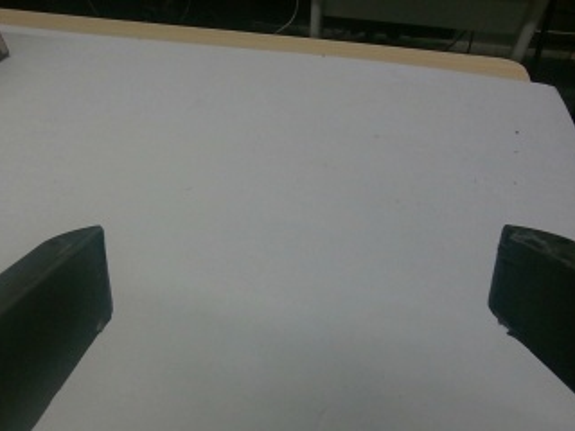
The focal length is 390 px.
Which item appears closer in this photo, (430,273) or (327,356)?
(327,356)

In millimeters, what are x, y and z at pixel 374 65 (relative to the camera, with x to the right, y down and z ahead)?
(76, -133, 351)

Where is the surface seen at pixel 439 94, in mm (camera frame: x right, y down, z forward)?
(119, -96, 316)

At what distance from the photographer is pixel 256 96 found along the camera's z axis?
12.32 inches

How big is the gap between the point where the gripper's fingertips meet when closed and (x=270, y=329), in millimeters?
72

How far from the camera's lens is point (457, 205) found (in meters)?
0.228

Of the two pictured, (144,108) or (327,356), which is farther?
(144,108)

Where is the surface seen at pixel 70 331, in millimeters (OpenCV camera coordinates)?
(-40, 22, 70)

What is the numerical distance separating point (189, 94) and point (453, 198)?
0.213 metres

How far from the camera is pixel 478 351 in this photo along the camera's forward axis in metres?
0.166

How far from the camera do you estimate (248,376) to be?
0.509 feet

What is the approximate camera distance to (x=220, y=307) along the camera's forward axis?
0.177m

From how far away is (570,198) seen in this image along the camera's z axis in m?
0.235

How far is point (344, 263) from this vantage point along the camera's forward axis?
7.74 inches

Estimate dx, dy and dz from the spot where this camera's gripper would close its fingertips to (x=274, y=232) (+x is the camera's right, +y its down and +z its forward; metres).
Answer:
(-0.009, 0.003, 0.097)

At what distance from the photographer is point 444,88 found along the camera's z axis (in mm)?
323

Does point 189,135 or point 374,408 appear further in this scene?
point 189,135

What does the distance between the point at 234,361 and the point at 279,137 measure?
16.2cm

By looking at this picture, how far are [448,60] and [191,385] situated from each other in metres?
0.372

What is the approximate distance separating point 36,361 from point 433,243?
0.188 meters

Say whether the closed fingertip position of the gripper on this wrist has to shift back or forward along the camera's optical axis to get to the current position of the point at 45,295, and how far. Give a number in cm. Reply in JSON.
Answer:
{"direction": "back", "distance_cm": 5.0}

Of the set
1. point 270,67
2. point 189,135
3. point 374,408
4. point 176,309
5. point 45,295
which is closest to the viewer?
point 45,295

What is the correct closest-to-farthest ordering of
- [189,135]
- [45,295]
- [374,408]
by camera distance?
[45,295]
[374,408]
[189,135]

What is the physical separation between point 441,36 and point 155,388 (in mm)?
1333

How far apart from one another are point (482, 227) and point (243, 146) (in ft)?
0.501

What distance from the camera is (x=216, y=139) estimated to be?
0.270m

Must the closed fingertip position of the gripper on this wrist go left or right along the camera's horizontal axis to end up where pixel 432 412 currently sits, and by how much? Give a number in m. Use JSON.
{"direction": "right", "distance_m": 0.052}
